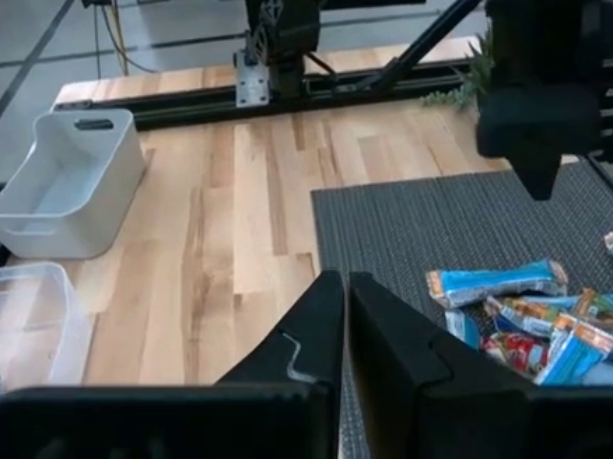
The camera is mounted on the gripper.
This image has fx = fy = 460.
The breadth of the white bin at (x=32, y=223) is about 21.9 cm.
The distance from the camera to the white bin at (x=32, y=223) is 48.0 cm.
